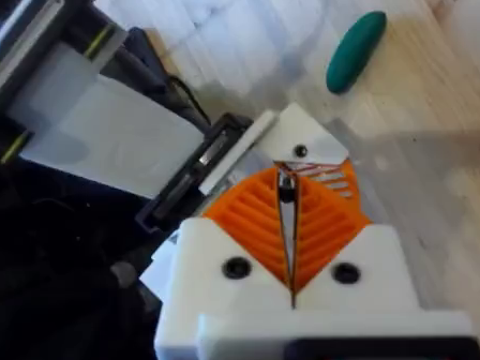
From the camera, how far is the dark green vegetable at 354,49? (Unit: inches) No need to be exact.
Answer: 15 in
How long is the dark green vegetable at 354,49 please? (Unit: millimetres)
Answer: 89 mm
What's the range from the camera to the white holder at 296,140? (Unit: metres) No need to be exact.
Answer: 0.26 m
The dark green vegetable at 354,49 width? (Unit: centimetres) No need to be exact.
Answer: 3 cm
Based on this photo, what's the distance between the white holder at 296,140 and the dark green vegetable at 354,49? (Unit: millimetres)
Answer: 172 mm
